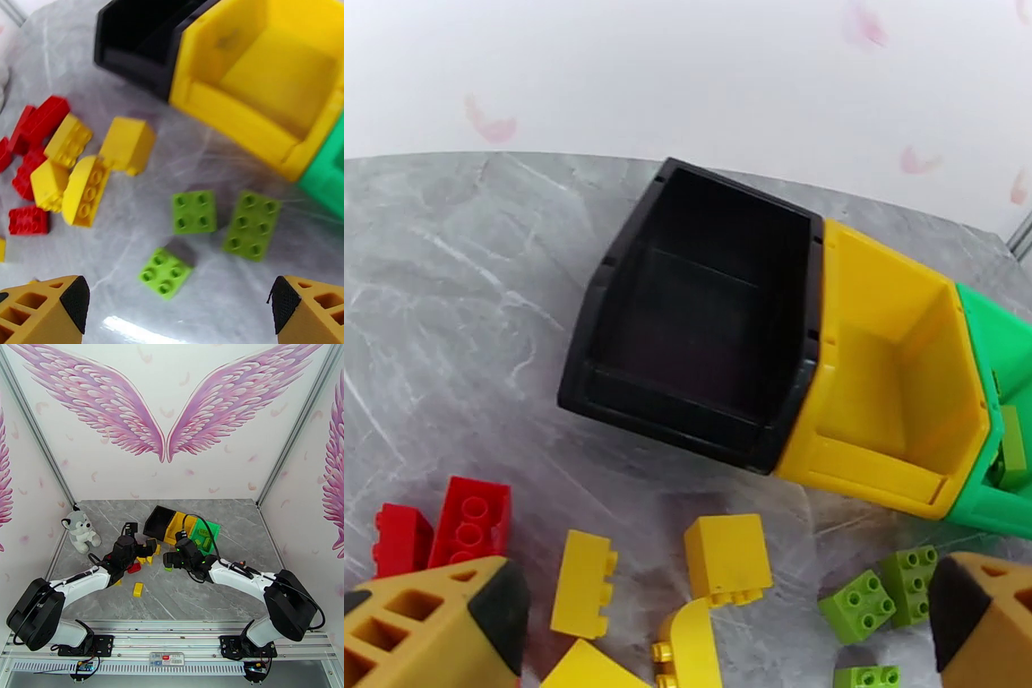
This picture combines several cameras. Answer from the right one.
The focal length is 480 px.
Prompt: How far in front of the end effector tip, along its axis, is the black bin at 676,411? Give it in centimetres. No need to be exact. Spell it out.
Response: fourteen centimetres

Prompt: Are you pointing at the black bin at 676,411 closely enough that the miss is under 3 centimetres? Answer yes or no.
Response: no

